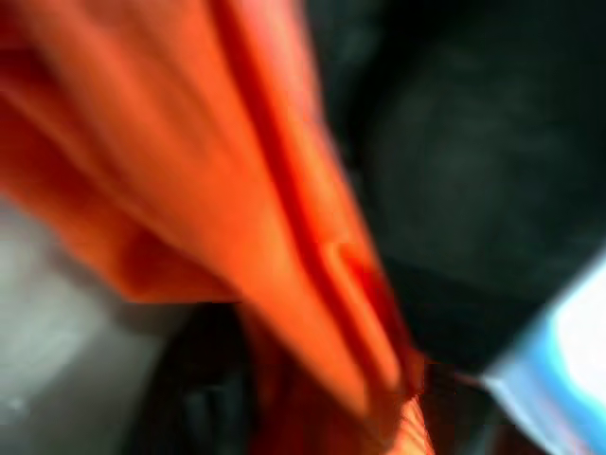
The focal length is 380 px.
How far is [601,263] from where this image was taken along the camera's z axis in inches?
2.76

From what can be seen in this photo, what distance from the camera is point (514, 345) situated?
0.067m

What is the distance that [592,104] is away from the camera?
7.2cm

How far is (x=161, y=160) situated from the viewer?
7.5 centimetres

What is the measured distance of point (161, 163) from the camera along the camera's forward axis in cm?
7.4

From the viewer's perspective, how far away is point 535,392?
67 mm

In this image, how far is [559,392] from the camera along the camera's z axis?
0.222 ft

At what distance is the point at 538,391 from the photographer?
6.7 centimetres
